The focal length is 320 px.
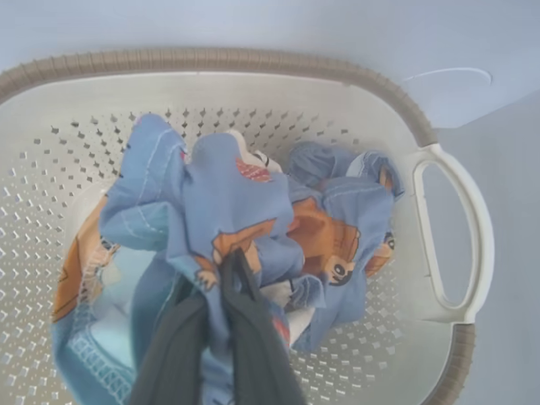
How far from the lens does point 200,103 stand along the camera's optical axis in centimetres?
20.1

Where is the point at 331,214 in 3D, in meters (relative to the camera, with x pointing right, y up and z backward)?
(0.037, -0.008, -0.206)

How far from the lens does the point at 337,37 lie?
0.181 meters

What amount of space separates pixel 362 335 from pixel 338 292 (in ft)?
0.199

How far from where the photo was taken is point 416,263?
22.7cm

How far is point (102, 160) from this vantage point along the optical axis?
0.236m

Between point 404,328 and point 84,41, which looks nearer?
point 84,41

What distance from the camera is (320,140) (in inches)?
10.12

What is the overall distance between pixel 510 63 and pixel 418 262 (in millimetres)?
157

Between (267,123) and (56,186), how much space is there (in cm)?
16.2

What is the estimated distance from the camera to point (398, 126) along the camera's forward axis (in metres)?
0.216

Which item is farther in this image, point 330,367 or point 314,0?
point 330,367

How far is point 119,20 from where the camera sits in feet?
0.449

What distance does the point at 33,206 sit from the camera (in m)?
0.199

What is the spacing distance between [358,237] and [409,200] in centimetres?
5.0

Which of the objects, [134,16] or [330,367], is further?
[330,367]

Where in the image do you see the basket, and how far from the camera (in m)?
(173, 62), 0.167 m

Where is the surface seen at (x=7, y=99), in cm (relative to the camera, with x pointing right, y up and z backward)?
(-13.0, 5.1, -14.3)
